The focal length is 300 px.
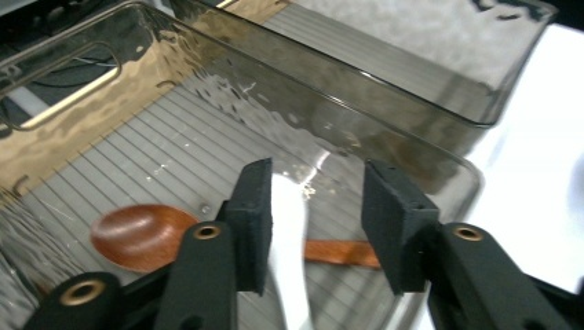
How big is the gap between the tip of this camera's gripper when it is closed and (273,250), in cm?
8.9

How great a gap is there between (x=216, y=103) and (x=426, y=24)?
8.15 inches

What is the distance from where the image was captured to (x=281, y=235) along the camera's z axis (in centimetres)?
19.3

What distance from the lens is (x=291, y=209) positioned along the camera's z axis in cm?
20.4

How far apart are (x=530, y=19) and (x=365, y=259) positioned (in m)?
0.22

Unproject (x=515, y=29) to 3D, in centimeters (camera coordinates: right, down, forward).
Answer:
(17.9, -10.9, 23.8)

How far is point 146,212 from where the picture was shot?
0.602 ft

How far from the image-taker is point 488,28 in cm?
24.9

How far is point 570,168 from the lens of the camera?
0.742 feet

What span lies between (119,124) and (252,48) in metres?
0.13

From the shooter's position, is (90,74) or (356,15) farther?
(356,15)

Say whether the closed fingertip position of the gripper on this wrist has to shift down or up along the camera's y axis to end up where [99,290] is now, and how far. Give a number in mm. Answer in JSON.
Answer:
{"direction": "down", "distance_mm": 16}

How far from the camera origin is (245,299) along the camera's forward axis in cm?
17.5

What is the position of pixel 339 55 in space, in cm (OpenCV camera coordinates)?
(4.8, -11.1, 30.1)

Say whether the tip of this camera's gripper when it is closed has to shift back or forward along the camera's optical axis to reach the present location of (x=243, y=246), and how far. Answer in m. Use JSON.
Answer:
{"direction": "back", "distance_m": 0.037}

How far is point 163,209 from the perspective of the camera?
187 mm

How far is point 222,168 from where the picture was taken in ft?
0.74

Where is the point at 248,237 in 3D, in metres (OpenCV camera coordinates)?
(-0.011, 0.018, 0.076)

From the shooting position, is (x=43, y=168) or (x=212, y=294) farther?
(x=43, y=168)

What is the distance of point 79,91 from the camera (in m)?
0.23

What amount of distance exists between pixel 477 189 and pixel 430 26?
0.684ft

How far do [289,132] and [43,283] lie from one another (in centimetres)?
15.6

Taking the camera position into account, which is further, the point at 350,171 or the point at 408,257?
the point at 350,171

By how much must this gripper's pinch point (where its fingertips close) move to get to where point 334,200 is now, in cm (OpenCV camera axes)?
(2.0, 1.7, 9.8)

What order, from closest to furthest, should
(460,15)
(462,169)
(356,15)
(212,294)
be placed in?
(212,294), (462,169), (460,15), (356,15)

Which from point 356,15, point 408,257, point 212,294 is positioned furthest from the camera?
point 356,15

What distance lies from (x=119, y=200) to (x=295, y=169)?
12.8cm
